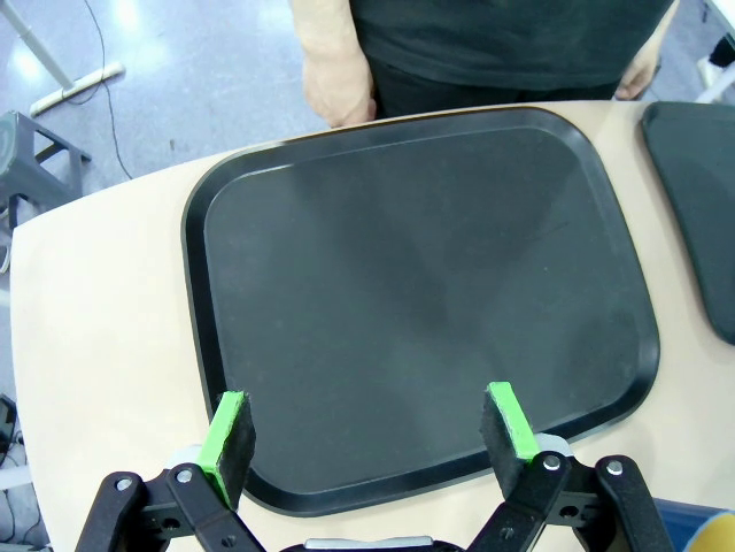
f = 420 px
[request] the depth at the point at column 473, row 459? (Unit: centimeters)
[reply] 26.4 centimeters.
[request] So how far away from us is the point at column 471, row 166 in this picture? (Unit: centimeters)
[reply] 31.5 centimeters.
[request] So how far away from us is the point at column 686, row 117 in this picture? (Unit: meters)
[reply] 0.347 meters.
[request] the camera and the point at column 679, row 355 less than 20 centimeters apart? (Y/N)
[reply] N.
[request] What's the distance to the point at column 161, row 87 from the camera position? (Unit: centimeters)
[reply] 130.3 centimeters.
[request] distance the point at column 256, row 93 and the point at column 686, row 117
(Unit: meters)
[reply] 1.292 meters.
